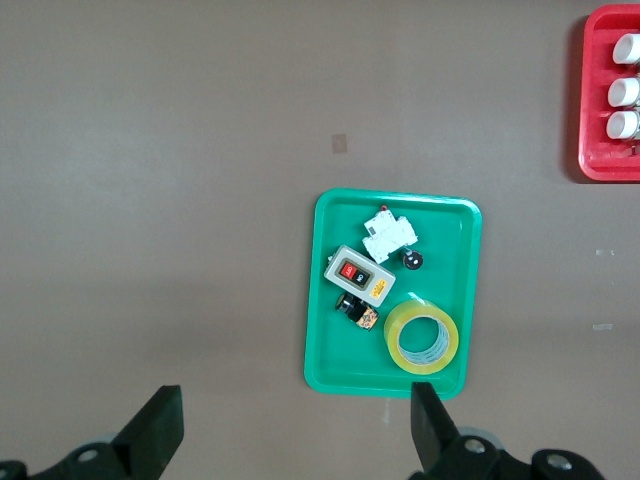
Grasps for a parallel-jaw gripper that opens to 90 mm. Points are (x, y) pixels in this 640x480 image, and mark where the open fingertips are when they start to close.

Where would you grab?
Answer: [[386, 357], [407, 343]]

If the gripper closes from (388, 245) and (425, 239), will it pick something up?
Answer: No

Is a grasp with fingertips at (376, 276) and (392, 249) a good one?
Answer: No

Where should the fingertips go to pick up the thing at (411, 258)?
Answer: [[400, 271], [416, 244]]

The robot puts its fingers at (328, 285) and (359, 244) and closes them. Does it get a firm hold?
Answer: Yes

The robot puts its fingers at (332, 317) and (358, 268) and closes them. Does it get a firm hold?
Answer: No

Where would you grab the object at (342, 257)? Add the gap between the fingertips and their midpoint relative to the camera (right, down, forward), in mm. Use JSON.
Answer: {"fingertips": [[344, 293], [371, 251]], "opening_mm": 78, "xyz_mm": [55, 45, 618]}

